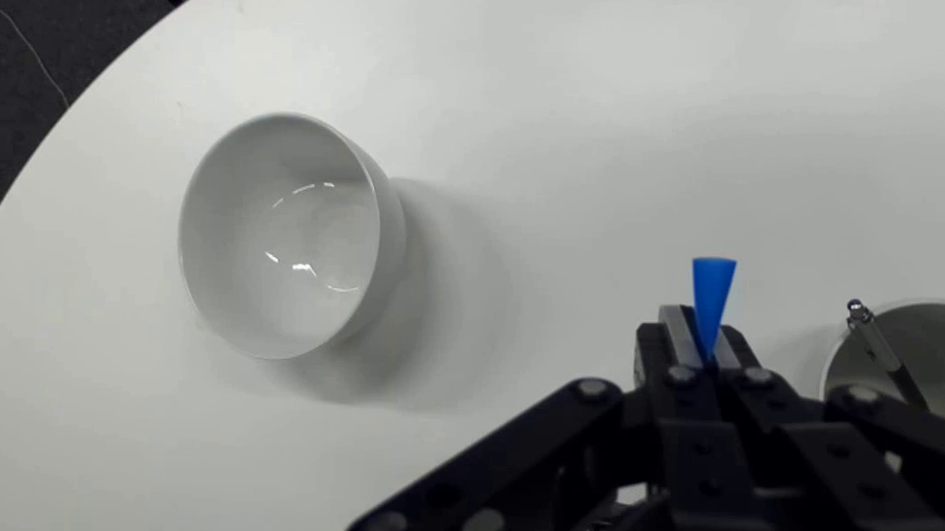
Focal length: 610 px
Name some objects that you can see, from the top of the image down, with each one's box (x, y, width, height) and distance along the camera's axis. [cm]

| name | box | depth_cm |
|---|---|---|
| white bowl | [179, 114, 227, 245] | 44.5 |
| silver pen | [847, 299, 82, 111] | 25.7 |

